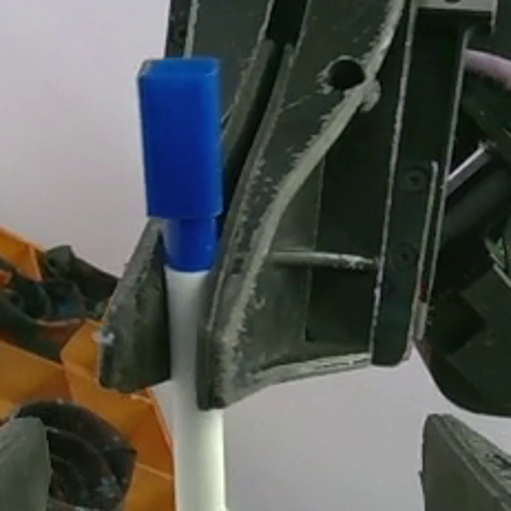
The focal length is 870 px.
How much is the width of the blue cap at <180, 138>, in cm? About 1.2 centimetres
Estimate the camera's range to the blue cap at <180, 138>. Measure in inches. About 5.0 inches
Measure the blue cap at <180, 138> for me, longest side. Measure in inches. About 1.3 inches
